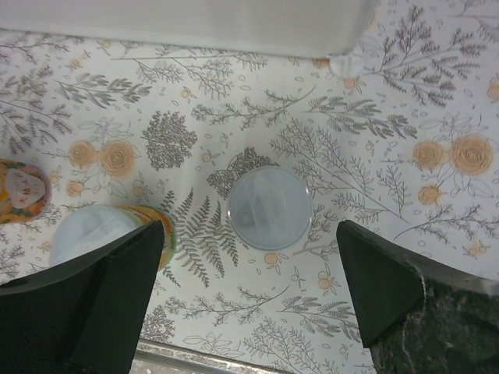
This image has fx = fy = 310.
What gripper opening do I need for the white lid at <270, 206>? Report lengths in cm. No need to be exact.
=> approximately 6 cm
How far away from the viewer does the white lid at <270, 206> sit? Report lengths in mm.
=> approximately 239 mm
